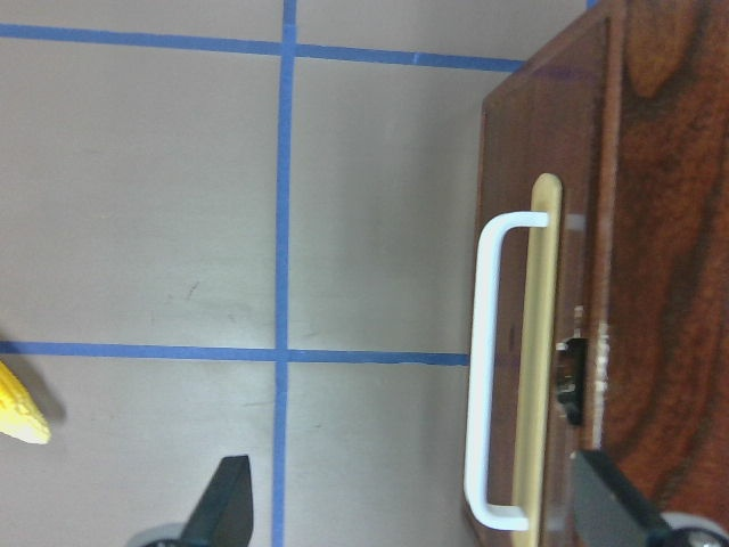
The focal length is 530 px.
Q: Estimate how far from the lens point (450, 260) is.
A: 41.1 centimeters.
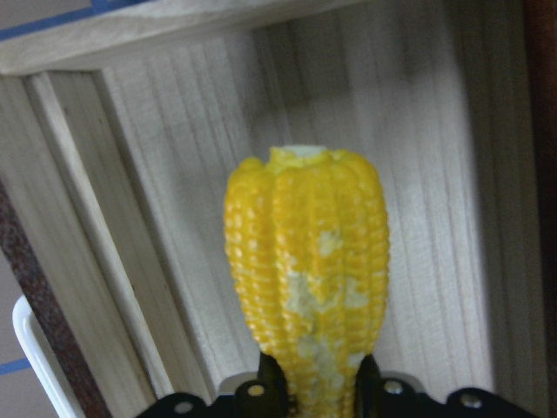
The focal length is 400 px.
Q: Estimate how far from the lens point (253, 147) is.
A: 18.5 centimeters.
